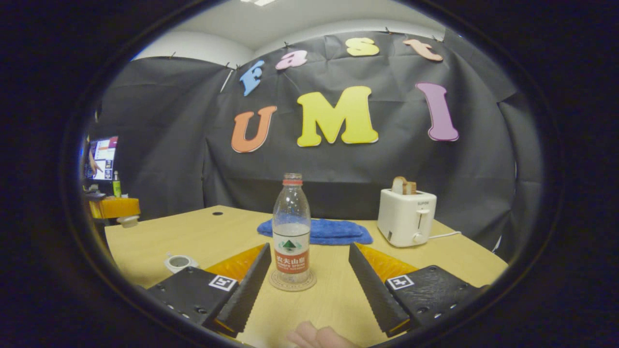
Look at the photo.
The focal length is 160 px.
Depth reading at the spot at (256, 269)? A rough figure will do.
4 inches.
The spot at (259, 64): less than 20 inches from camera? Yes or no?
No.
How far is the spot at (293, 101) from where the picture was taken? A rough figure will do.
28 inches.
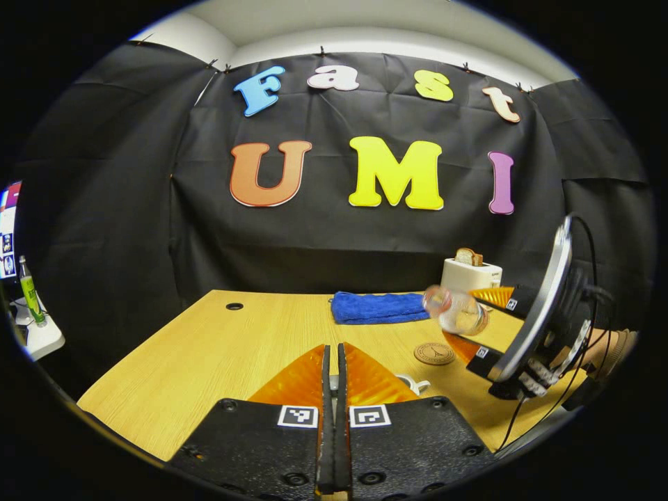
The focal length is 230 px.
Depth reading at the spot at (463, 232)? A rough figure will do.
27 inches.
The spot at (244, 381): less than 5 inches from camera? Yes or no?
No.
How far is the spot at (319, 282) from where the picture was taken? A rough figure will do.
29 inches.
